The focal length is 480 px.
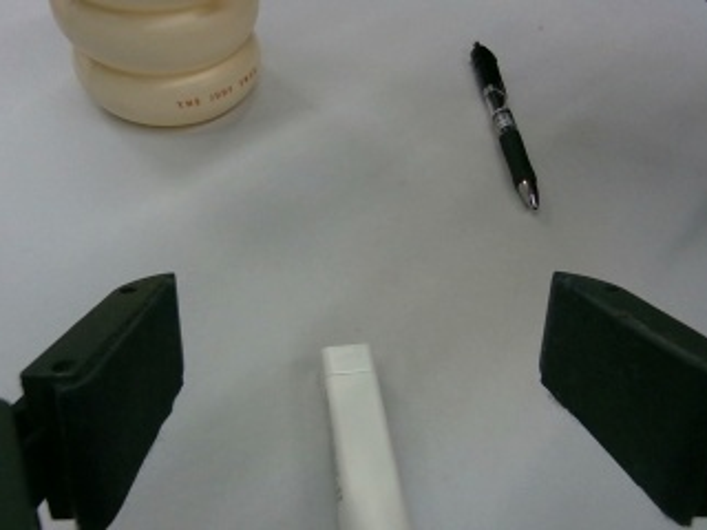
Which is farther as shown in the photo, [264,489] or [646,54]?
[646,54]

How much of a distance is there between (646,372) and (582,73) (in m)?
0.334

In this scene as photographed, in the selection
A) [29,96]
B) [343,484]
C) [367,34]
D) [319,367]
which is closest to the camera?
[343,484]

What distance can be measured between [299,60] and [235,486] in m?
0.262

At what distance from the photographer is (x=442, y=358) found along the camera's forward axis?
8.14 inches

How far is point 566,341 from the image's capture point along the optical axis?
93 mm

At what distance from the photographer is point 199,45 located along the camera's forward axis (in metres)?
0.228

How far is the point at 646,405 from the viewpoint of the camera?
77mm

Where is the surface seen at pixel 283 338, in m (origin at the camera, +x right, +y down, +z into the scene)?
(-0.030, 0.031, 0.202)

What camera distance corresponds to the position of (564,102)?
32.7 cm

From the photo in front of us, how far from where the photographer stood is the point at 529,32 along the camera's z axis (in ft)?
1.229

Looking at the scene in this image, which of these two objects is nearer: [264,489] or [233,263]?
[264,489]

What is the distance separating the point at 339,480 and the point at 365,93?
23.3 centimetres

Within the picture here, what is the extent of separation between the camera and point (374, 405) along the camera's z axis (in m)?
0.170

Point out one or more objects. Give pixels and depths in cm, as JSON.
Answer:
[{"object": "black pen", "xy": [502, 122], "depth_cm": 29.1}, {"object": "cream ribbed holder cup", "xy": [157, 60], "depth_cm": 22.4}, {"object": "white marker", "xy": [363, 440], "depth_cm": 16.2}]

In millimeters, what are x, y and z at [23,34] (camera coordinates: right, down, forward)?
(-215, -150, 297)

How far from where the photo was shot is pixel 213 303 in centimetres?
20.7

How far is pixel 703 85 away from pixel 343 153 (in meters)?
0.283
